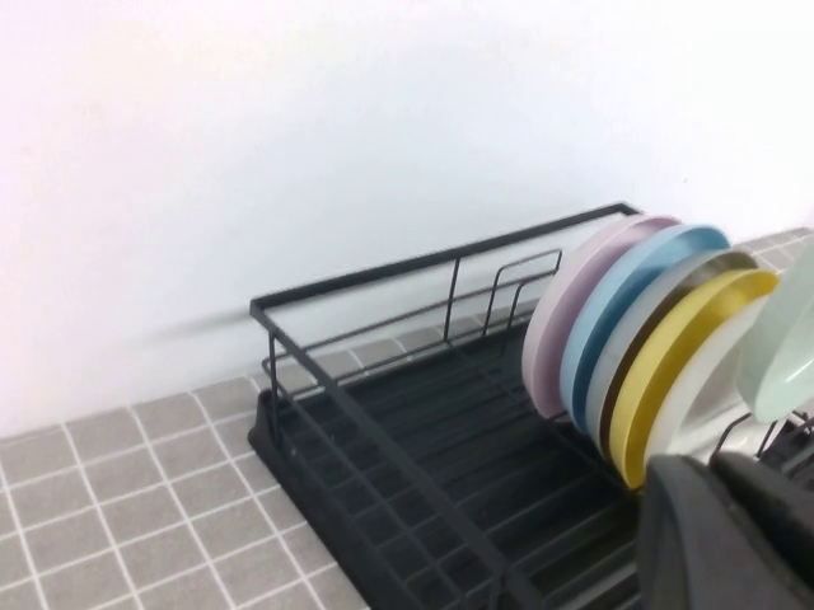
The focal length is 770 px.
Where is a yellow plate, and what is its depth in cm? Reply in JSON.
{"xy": [728, 292], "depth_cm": 51.1}
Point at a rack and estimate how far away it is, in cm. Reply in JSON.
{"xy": [354, 444], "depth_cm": 59.5}
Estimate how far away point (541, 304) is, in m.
0.586
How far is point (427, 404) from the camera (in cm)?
64.8
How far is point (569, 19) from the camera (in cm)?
60.3
